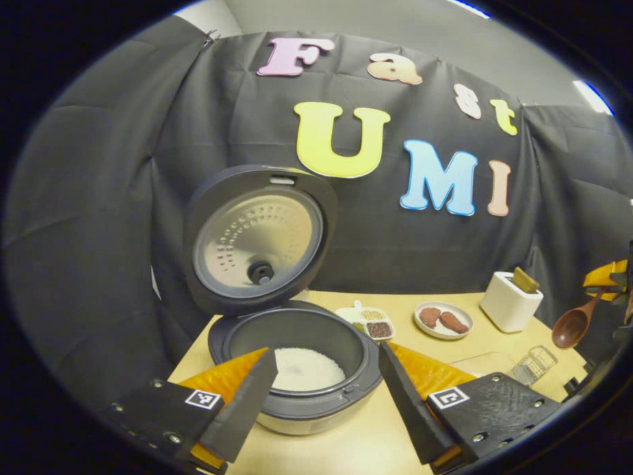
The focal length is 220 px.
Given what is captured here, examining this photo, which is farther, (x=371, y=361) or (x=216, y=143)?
(x=216, y=143)

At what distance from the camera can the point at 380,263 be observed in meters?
0.792

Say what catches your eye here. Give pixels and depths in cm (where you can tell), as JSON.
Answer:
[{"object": "plate", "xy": [444, 319], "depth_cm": 57.5}, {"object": "clear container", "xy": [532, 364]}, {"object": "rice cooker", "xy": [299, 365], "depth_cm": 34.5}, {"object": "table", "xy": [492, 348], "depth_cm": 40.8}]

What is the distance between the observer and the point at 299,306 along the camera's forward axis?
1.295 ft

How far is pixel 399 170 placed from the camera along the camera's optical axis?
725 mm

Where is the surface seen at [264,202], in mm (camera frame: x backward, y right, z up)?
(-278, -69, 52)

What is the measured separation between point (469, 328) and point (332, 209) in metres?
0.611

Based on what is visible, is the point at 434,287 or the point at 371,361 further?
the point at 434,287

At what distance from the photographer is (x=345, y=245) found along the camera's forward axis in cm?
77.0

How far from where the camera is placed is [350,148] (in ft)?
2.287

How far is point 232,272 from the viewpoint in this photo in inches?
12.49

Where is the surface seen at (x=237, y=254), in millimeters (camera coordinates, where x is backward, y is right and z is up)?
(-308, -118, -27)

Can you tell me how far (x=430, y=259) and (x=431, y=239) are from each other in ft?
0.298

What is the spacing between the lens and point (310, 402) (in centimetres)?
18.7

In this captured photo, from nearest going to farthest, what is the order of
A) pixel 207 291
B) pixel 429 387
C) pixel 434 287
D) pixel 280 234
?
pixel 429 387 < pixel 207 291 < pixel 280 234 < pixel 434 287

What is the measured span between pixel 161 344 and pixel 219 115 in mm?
1002

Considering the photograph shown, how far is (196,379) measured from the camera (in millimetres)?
79

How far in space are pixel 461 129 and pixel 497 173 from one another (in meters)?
0.284
